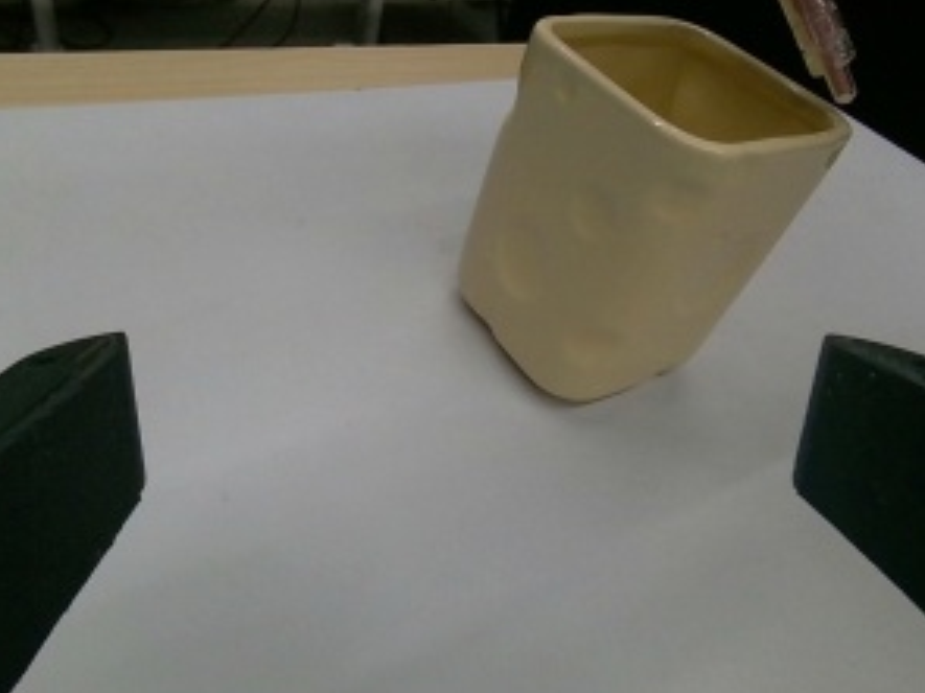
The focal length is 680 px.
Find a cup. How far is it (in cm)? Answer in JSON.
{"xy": [638, 211], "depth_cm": 19.3}
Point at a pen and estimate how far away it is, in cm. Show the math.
Location: (813, 39)
Edges: (797, 45), (843, 25)
Apparent size = √((843 − 797)² + (45 − 25)²) = 50 px
Actual size ≈ 1.2 cm
Distance from the camera = focal length × actual size ÷ apparent size = 680 × 1.2 ÷ 50 = 16.3 cm
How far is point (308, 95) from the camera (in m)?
0.376
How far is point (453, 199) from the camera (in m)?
0.332
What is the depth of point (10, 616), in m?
0.063
